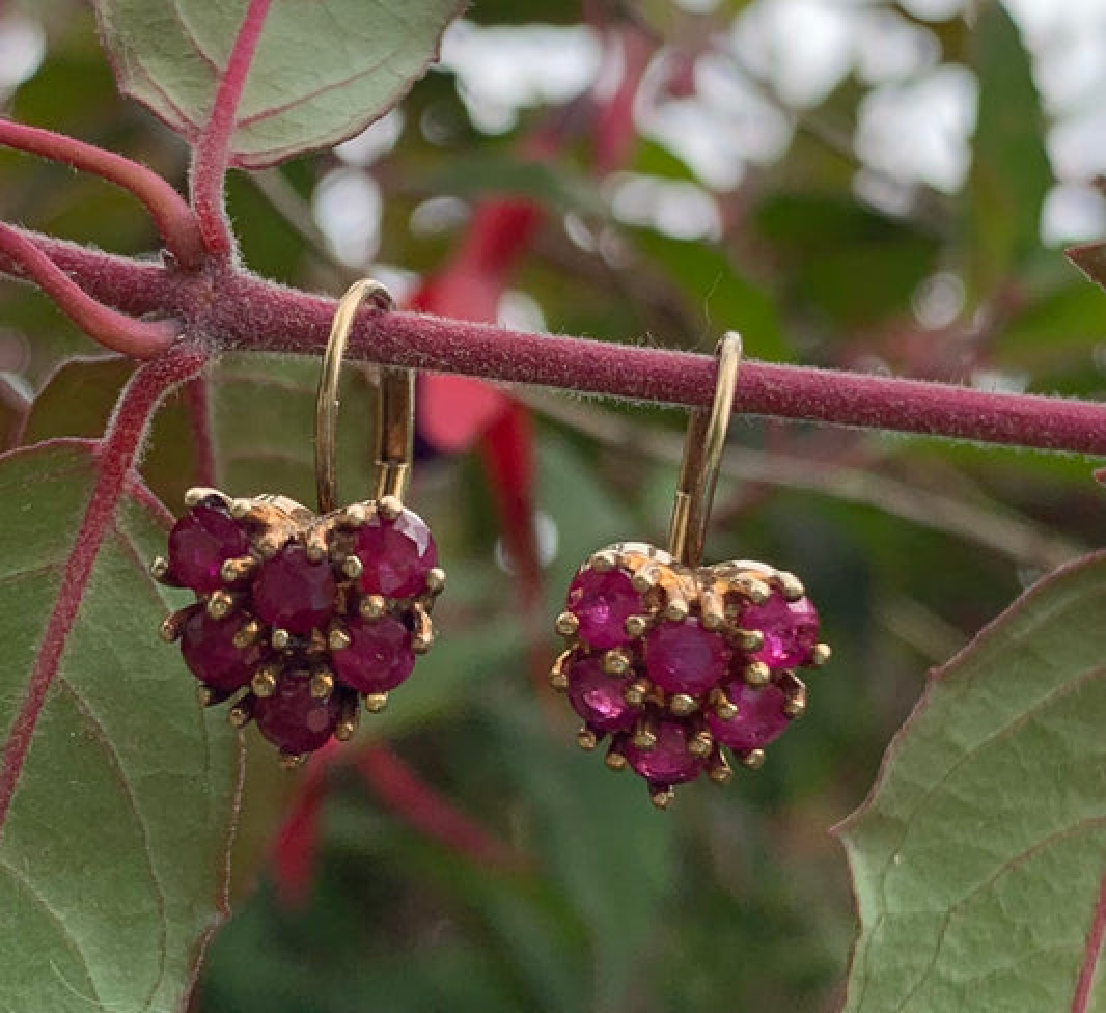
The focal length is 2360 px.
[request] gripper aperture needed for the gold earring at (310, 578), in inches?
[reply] ~0.4 inches
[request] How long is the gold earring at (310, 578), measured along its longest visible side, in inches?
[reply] ~0.7 inches
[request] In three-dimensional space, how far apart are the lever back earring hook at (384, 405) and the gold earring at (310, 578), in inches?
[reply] ~0.5 inches
